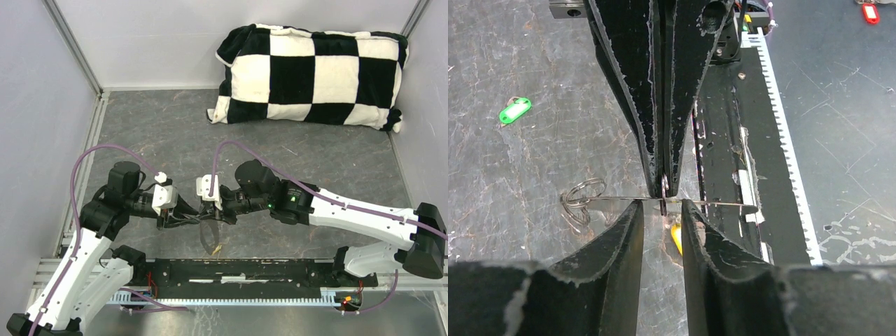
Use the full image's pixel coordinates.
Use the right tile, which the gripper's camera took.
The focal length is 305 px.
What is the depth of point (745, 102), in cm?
44.1
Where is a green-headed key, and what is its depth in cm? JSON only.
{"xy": [515, 110], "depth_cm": 43.2}
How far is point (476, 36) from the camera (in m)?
0.50
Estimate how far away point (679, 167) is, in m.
0.13
